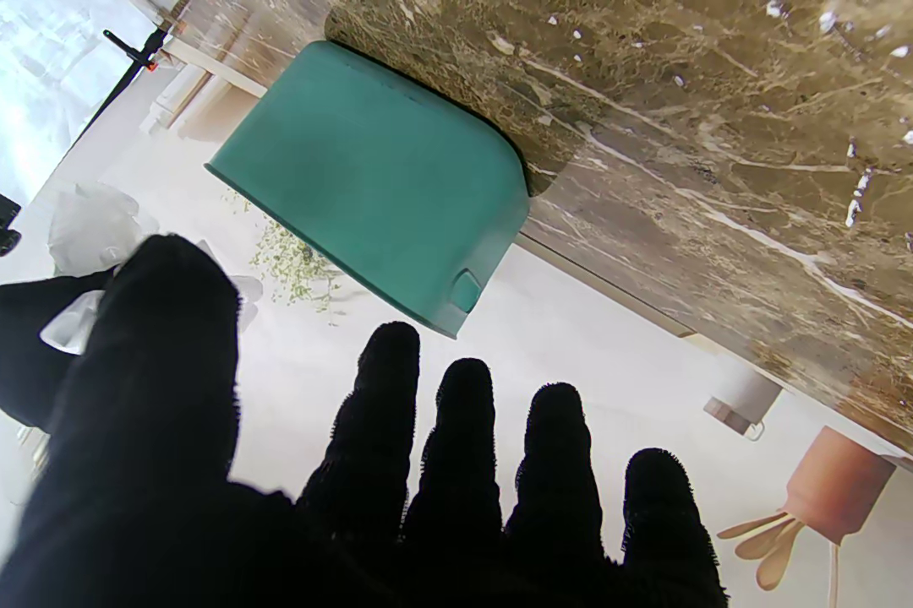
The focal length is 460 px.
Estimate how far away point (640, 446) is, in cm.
54.5
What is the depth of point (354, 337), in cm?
69.8
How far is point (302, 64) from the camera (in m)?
0.379
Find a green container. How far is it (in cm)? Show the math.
Position in the image: (381, 171)
Opposite edges: (326, 256), (440, 97)
Span in the image = √((440 - 326)² + (256 - 97)²) = 196 px
Physical span ≈ 14.5 cm
Depth = focal length · physical span / span in the image = 460 · 14.5 / 196 = 34.0 cm
